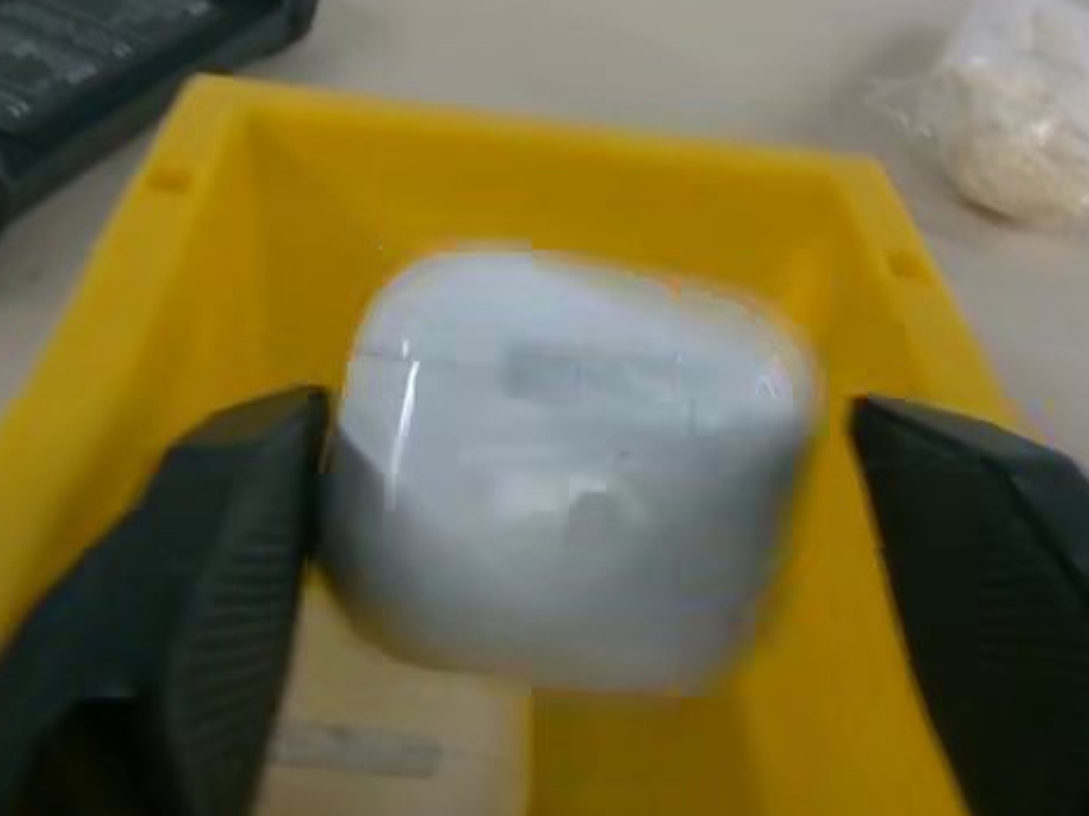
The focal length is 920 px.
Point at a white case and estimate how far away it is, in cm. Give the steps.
Location: (570, 465)
Edges: (337, 421), (784, 525)
Apparent span = √((784 − 337)² + (525 − 421)²) = 459 px
Real span ≈ 4.7 cm
Distance from the camera = focal length × real span ÷ apparent span = 920 × 4.7 ÷ 459 = 9.4 cm
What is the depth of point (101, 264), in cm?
12.6
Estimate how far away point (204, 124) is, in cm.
15.3
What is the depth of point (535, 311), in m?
0.095
